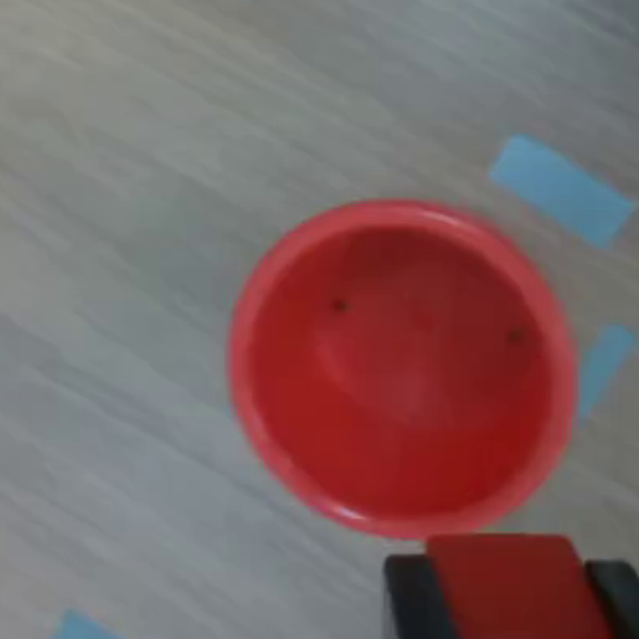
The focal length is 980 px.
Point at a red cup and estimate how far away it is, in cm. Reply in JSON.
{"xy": [402, 354], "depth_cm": 33.6}
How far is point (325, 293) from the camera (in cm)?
33.0
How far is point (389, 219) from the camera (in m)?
0.26
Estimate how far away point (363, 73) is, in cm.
32.4
